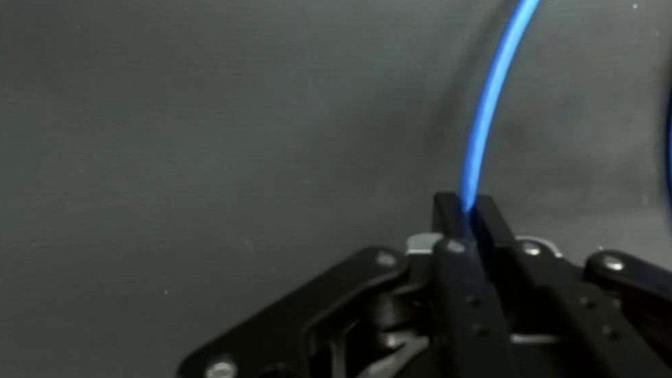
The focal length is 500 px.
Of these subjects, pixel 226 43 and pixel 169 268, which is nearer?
pixel 226 43

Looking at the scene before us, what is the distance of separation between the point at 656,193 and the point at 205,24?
204 mm

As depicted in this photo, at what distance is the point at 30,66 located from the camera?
0.748 feet

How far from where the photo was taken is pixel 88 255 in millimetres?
266

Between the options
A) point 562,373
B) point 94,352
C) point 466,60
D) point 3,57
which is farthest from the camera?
point 94,352

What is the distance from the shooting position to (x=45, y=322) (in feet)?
0.952

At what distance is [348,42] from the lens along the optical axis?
0.203m

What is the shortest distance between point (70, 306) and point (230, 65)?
165mm

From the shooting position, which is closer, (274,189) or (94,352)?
(274,189)

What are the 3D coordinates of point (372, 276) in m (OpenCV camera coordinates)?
(0.008, 0.020, 0.113)

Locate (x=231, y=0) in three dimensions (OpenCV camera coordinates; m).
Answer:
(-0.042, -0.076, 0.204)

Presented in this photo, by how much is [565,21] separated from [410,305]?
134 mm

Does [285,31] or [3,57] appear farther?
[3,57]

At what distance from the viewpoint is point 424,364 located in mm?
90

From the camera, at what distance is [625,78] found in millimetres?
190

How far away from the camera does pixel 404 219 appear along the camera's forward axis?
231mm

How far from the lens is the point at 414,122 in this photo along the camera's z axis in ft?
0.694

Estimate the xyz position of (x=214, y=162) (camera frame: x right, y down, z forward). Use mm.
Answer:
(-55, -12, 234)

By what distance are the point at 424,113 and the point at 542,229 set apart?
3.03 inches

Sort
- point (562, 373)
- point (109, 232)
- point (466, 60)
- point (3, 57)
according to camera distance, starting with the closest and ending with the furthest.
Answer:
point (562, 373), point (466, 60), point (3, 57), point (109, 232)

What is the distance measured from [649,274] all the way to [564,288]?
0.091 feet

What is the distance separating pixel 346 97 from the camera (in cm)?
21.2

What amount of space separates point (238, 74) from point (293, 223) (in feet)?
0.240
